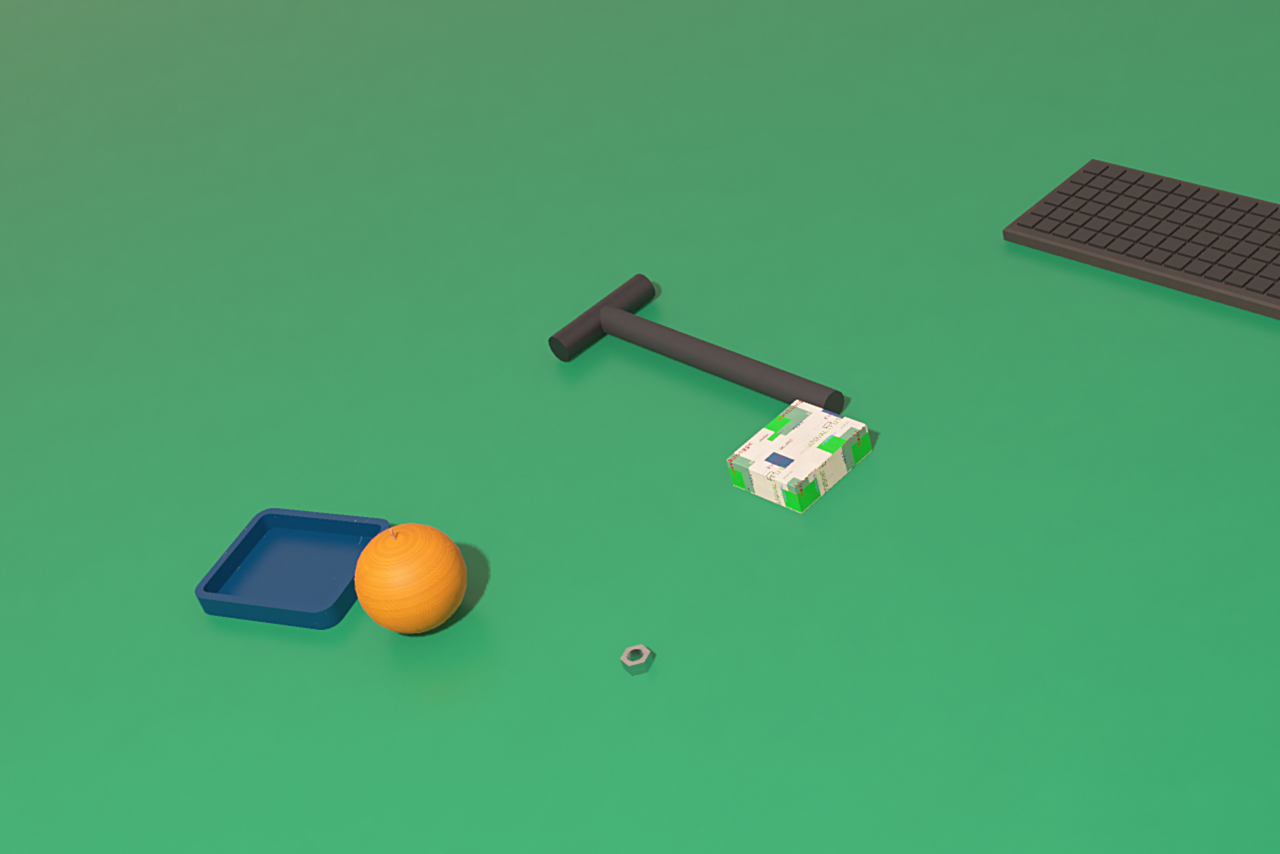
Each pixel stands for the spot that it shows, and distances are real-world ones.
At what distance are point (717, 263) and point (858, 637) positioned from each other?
54.3cm

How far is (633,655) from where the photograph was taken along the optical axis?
1.35 meters

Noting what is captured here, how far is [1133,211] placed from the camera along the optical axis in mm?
1628

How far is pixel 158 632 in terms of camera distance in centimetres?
152.3

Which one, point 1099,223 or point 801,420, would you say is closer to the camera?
point 801,420

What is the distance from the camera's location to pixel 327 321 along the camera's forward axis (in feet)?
6.10

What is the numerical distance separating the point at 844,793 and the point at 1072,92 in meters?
0.91

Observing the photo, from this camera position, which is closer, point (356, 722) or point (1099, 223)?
point (356, 722)

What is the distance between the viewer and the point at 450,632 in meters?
1.43

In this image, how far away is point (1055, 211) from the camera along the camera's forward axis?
5.438ft

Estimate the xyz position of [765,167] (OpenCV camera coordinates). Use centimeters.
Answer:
(12.5, -25.9, 188.7)

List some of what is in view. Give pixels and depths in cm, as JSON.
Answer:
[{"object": "hammer", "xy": [683, 348], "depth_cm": 162.2}, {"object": "tray", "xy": [290, 569], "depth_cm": 154.2}]

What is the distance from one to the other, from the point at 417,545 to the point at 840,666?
32.9 cm

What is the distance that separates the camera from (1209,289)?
1518mm

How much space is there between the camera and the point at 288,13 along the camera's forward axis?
2.56 m

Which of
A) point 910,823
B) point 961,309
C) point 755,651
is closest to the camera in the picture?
point 910,823

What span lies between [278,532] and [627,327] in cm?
35.1

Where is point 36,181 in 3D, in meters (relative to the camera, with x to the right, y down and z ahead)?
(-0.739, -0.300, 2.317)
